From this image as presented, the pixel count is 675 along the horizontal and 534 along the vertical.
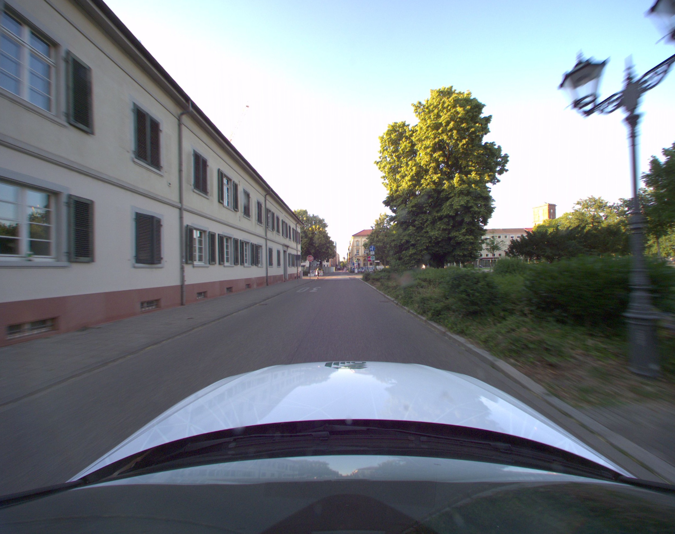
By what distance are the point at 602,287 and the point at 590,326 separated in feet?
2.50

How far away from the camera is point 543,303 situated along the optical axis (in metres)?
5.11

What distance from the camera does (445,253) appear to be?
27199mm

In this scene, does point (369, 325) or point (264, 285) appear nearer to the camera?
point (369, 325)

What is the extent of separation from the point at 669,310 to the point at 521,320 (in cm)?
203

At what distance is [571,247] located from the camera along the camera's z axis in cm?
2490

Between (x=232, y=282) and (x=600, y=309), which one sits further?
(x=232, y=282)

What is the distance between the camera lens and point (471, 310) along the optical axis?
571cm

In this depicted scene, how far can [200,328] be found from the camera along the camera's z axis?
23.6ft

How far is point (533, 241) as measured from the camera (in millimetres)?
28666

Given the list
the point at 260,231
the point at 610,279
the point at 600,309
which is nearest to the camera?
the point at 610,279

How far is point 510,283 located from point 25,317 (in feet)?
36.8

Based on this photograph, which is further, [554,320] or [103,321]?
[103,321]

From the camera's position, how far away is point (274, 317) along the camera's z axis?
8.30m

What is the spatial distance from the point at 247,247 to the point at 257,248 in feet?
4.10

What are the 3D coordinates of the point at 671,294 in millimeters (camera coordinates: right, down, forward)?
(5649, 490, 4331)

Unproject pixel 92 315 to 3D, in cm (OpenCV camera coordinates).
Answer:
(-656, 128, 664)

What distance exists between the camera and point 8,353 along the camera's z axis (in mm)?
4689

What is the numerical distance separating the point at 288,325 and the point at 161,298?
18.0 feet

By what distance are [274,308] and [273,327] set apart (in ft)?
12.4

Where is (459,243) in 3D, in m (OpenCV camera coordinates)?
(11.32, -2.14, 24.37)

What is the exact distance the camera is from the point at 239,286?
15982mm

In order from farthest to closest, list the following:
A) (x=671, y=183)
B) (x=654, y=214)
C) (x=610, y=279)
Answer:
(x=654, y=214) > (x=671, y=183) > (x=610, y=279)
